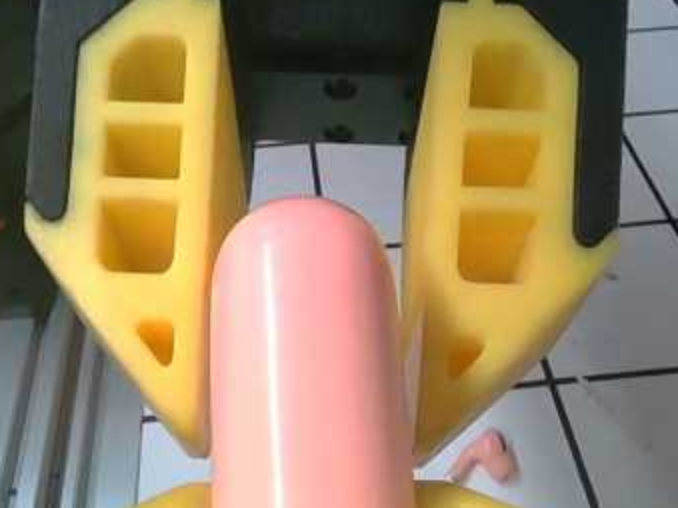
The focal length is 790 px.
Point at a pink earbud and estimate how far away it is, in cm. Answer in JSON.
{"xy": [489, 453], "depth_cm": 34.6}
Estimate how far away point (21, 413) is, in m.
0.390
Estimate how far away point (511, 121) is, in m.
0.108
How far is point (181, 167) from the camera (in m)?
0.114
